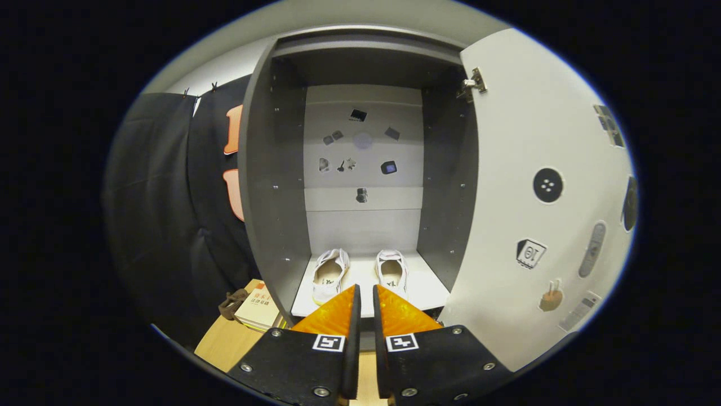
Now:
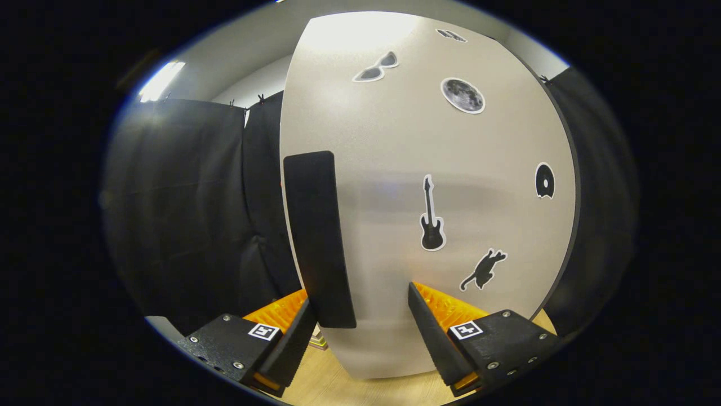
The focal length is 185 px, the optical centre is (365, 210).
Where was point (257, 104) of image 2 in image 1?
[208, 92]
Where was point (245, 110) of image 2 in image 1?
[196, 98]
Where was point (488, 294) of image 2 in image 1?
hidden
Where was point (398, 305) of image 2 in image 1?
hidden
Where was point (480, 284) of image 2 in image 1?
hidden
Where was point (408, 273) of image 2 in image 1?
hidden
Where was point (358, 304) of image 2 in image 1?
hidden
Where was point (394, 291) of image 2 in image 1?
hidden
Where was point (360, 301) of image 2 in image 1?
hidden
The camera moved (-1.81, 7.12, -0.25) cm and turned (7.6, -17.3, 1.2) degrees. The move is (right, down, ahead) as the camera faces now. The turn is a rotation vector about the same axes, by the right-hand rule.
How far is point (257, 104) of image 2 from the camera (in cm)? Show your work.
Same point in image 1: (208, 92)
Lens distortion: too large to triangulate
Estimated depth: about 84.2 cm
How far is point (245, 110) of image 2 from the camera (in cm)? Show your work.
Same point in image 1: (196, 98)
Lens distortion: too large to triangulate
Estimated depth: about 84.9 cm
